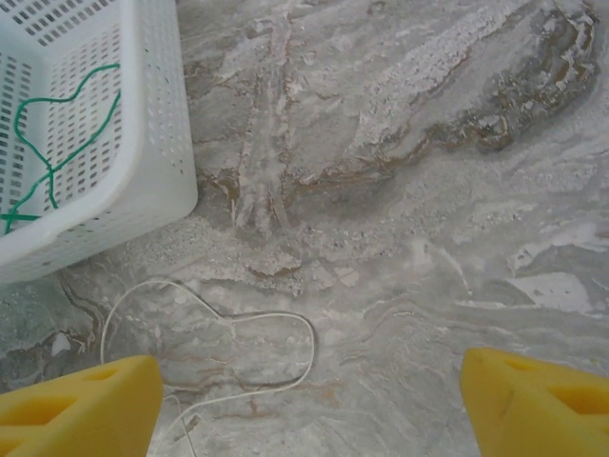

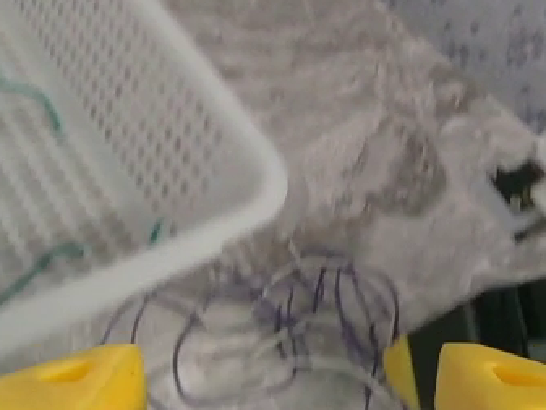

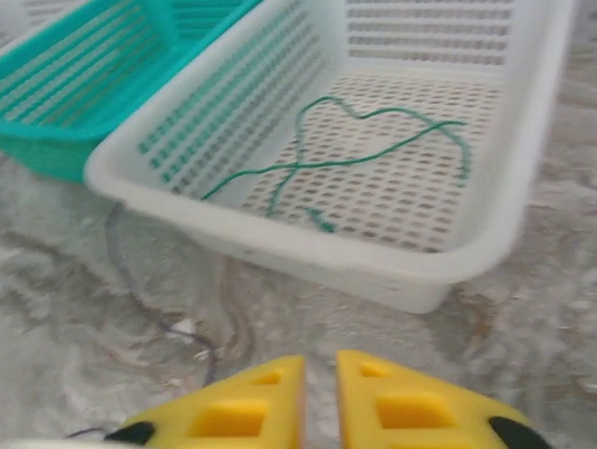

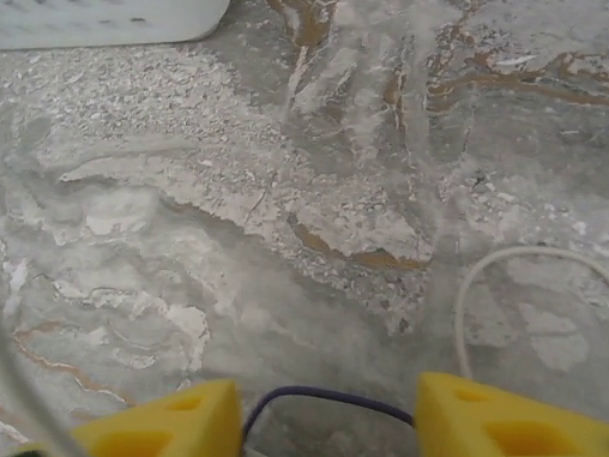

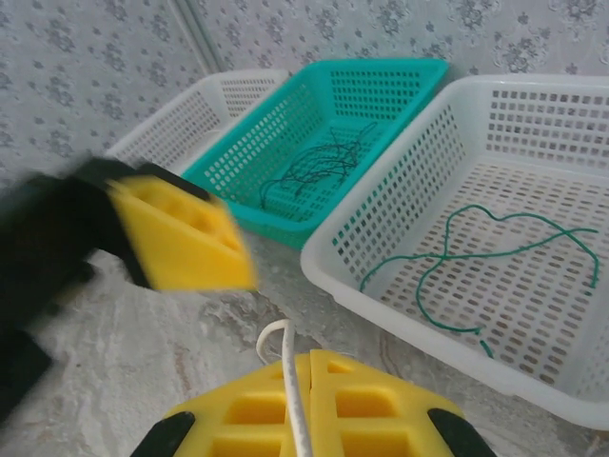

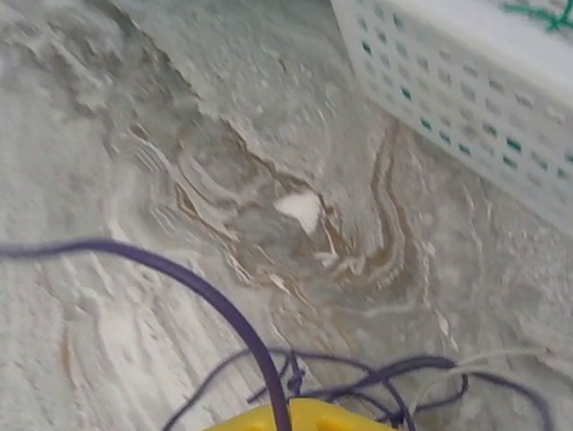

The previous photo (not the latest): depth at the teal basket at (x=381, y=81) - 58.9 cm.
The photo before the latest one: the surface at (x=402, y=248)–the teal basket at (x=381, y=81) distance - 30.2 cm.
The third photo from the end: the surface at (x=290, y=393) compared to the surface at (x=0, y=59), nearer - The surface at (x=290, y=393).
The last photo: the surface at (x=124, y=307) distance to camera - 22.2 cm.
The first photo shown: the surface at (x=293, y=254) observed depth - 25.1 cm.
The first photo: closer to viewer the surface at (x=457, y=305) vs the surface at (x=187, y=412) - The surface at (x=457, y=305).
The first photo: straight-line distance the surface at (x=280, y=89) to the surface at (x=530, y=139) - 18.1 cm.
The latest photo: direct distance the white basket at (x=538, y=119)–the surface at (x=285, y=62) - 15.7 cm.
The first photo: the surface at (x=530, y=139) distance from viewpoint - 21.3 cm.
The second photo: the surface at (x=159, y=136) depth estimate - 38.0 cm.
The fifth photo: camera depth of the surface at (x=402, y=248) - 43.4 cm.
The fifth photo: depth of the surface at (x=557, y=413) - 20.7 cm.
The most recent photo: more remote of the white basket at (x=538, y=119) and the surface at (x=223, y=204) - The surface at (x=223, y=204).
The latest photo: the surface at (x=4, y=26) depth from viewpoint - 33.0 cm.
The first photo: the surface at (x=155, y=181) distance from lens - 22.8 cm.
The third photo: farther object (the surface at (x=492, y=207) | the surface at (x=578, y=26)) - The surface at (x=578, y=26).
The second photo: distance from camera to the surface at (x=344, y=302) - 42.3 cm.
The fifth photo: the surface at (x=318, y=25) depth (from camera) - 61.2 cm.
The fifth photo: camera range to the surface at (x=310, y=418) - 6.1 cm.
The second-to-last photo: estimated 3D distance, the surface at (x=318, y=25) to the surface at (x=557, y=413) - 61.0 cm.
